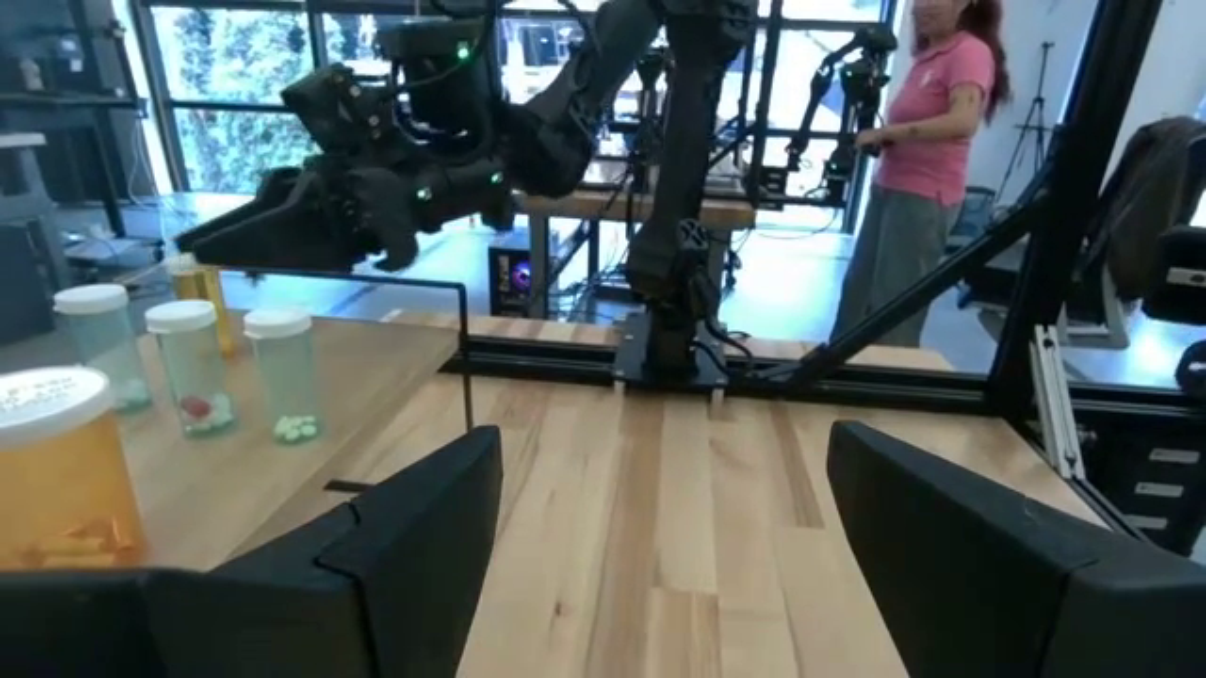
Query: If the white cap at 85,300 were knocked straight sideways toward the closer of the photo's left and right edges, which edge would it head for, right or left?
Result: Left
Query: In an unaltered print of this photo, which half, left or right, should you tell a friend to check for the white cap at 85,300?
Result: Left
